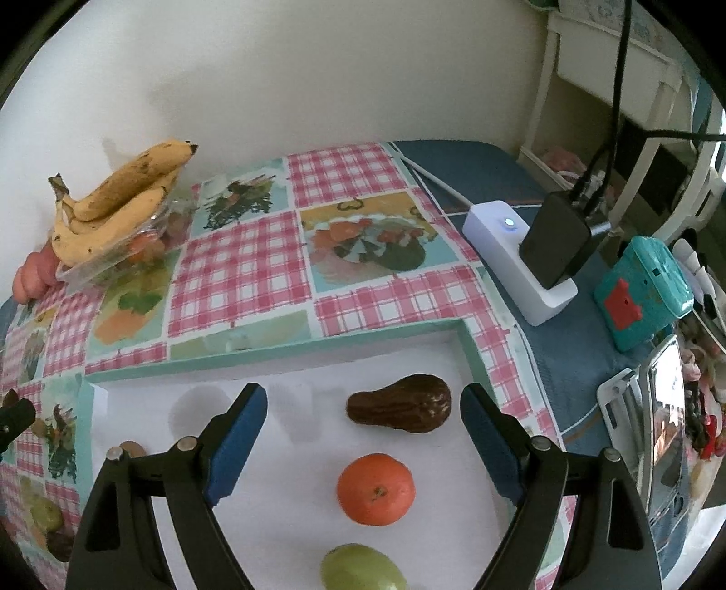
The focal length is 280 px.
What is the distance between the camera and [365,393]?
146 millimetres

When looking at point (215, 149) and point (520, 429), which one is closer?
point (520, 429)

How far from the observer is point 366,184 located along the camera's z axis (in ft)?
0.911

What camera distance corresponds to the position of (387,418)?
0.447ft

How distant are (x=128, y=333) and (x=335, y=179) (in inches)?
10.41

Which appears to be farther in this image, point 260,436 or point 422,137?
point 422,137

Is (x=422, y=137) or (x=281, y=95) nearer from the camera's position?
(x=281, y=95)

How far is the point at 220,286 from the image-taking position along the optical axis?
20.2 centimetres

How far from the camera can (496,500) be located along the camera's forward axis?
12.3 centimetres

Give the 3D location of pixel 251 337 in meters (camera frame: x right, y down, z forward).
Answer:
(-0.076, 0.017, 0.179)

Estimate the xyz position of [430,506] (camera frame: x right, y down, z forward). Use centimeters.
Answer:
(3.9, 11.0, 12.7)

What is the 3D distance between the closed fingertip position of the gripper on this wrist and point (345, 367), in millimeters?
43

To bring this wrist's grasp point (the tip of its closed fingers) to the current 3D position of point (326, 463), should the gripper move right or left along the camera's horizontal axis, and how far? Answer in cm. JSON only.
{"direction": "left", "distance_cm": 2.1}

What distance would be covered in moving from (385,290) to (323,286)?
44 millimetres

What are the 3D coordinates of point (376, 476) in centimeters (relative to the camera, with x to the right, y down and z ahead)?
(0.7, 7.5, 11.2)

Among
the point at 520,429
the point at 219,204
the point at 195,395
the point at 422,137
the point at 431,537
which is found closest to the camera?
the point at 520,429

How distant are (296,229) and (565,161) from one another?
411mm

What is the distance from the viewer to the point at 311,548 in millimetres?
114

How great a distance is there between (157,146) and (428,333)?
0.958 feet

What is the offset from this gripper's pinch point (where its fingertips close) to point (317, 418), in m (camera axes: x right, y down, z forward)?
(-0.027, 0.027, 0.026)

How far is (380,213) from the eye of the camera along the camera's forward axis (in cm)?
25.1

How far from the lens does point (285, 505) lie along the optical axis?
0.419 feet

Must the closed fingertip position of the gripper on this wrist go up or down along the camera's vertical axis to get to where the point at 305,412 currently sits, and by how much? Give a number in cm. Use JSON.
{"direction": "down", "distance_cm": 2.4}

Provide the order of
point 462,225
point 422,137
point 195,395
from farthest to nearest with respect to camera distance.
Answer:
point 422,137 → point 462,225 → point 195,395

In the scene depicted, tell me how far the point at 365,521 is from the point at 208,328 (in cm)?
16.3

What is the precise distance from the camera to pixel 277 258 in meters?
0.217

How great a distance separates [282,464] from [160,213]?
0.739 feet
